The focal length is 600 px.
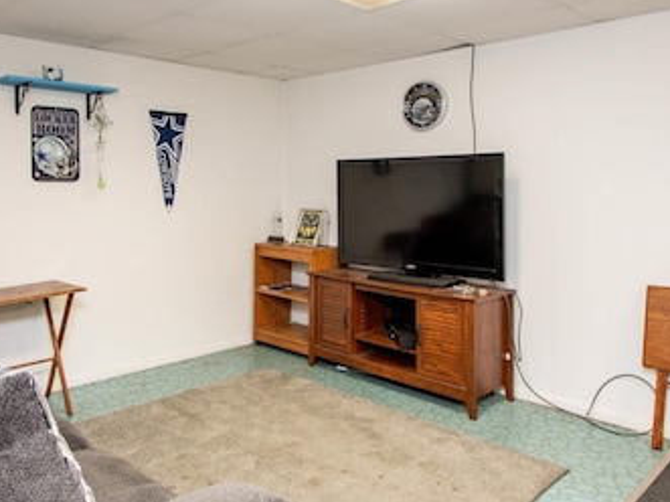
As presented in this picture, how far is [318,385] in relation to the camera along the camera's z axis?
4.07 m

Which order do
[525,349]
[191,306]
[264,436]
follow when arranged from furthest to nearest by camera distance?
1. [191,306]
2. [525,349]
3. [264,436]

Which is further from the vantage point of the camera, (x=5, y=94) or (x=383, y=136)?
(x=383, y=136)

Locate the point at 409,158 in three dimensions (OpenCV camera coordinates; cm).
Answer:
(49, -63, 402)

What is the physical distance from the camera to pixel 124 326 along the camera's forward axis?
422 centimetres

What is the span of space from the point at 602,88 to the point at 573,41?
328 millimetres

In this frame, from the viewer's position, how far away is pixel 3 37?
343cm

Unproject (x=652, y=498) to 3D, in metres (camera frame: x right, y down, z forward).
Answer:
(1.33, 1.03, 2.78)

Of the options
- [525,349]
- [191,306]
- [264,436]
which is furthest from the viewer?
[191,306]

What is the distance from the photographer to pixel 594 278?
11.9ft

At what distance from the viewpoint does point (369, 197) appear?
431 centimetres

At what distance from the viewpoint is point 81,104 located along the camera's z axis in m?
3.82

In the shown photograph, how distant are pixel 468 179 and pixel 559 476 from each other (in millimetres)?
1693

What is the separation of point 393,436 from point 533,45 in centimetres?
244

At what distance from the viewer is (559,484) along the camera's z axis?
2884 mm

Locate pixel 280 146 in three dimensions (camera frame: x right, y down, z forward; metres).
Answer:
(-0.49, -0.92, 5.19)

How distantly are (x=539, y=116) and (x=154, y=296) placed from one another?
2.90 m

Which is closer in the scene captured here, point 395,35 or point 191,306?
point 395,35

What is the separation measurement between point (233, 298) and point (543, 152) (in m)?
2.62

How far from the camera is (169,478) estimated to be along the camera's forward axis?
2.79 metres

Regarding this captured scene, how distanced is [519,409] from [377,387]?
86 centimetres

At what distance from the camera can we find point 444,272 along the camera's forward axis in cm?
399
